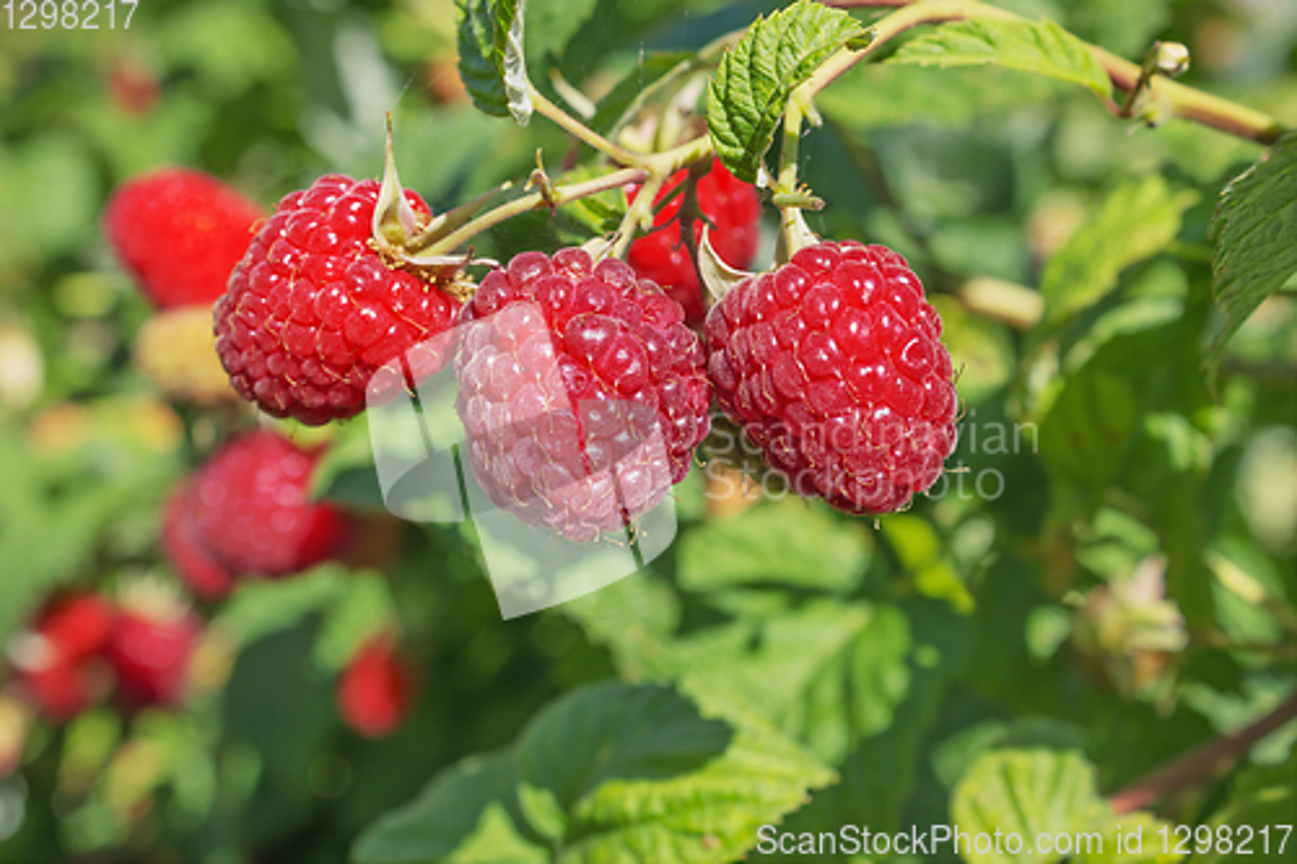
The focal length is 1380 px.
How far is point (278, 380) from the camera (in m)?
0.125
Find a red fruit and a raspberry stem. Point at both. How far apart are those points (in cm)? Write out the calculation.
Red fruit: at (579, 393), depth ≈ 11.3 cm
Raspberry stem: at (538, 203), depth ≈ 11.5 cm
Difference across the image ≈ 1.6 cm
Depth difference = 11.5 - 11.3 = 0.2 cm
Total distance = √(difference across the image² + depth difference²) = √(1.6² + 0.2²) = 1.6 cm
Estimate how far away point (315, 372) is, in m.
0.124
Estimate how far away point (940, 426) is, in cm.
11.8
